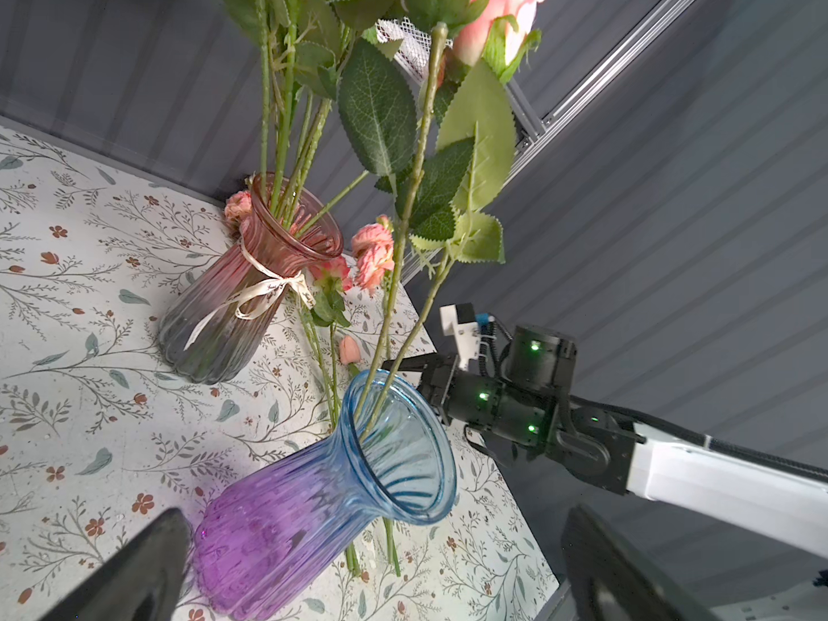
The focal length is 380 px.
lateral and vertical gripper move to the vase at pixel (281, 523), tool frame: 0.06m left, 0.16m down
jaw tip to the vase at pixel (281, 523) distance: 0.21m
